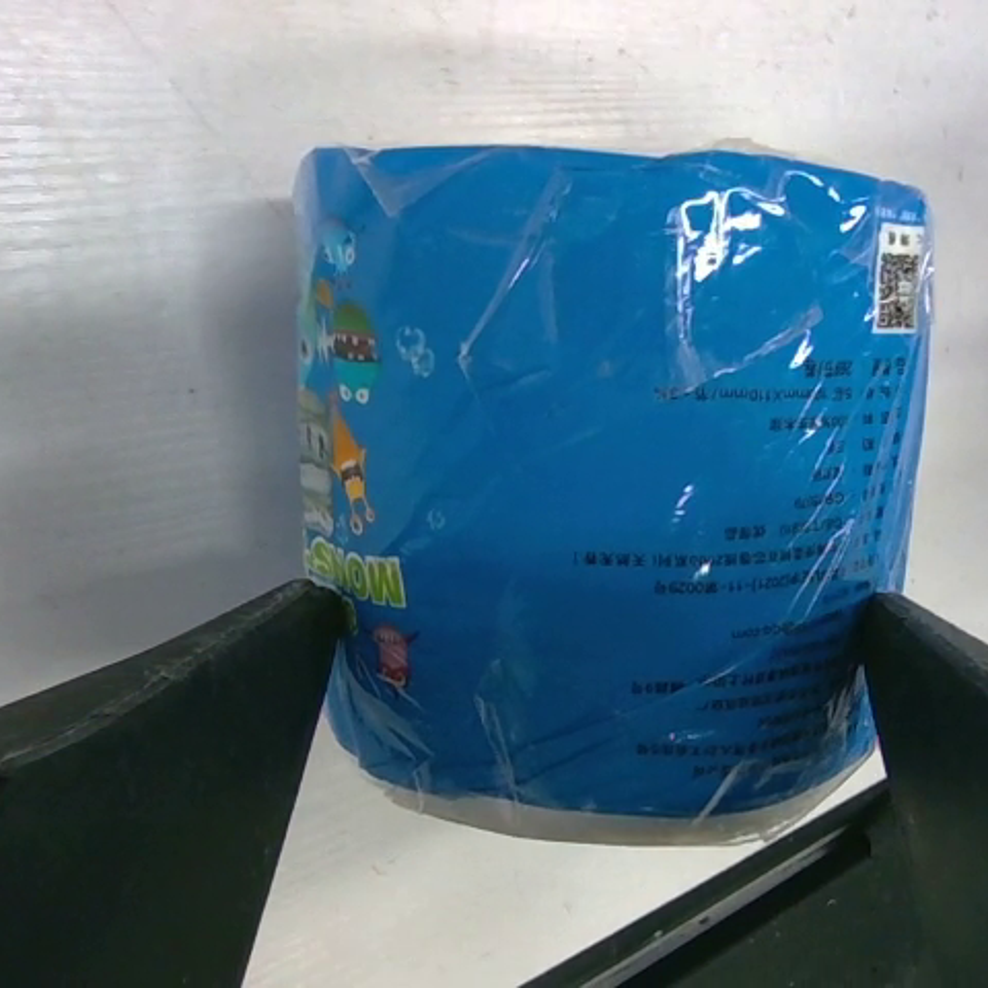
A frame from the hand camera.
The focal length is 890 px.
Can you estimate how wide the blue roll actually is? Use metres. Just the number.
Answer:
0.096
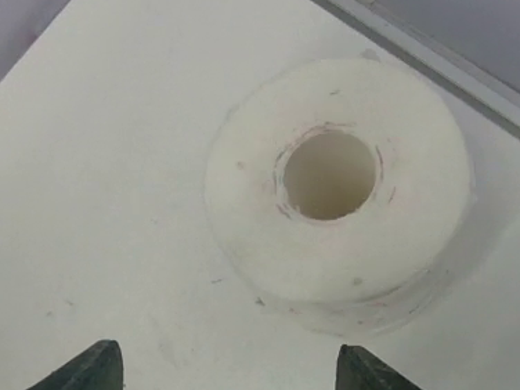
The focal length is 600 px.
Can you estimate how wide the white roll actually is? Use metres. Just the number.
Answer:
0.109
